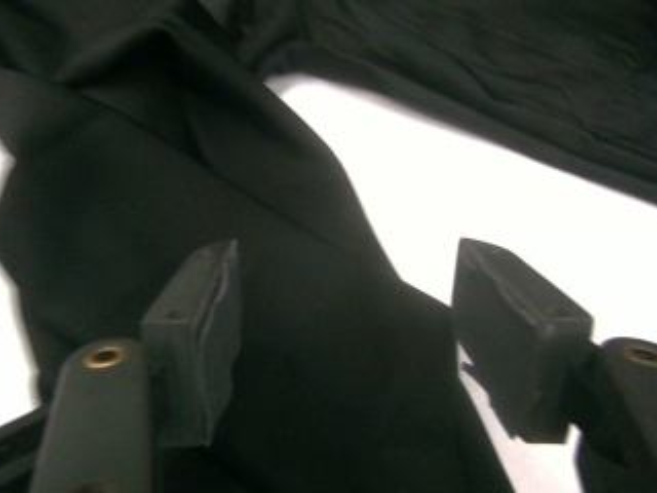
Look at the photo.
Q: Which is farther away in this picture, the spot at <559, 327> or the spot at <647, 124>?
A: the spot at <647, 124>
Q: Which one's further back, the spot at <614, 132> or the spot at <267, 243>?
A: the spot at <614, 132>
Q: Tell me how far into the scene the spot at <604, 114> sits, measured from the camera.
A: 195 mm
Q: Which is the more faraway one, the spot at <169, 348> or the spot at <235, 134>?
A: the spot at <235, 134>
